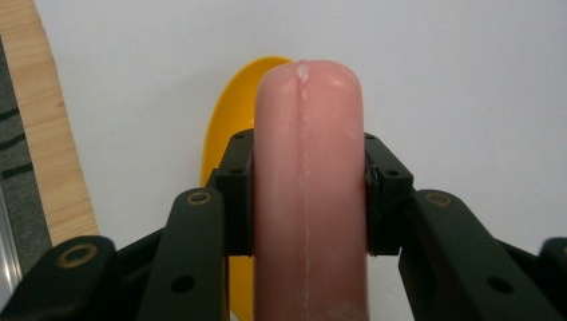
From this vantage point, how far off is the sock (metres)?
I can't see the sock here.
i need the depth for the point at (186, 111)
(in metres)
By my estimate, the point at (186, 111) is 0.190 m from the camera.
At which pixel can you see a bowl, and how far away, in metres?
(230, 126), 0.141 m
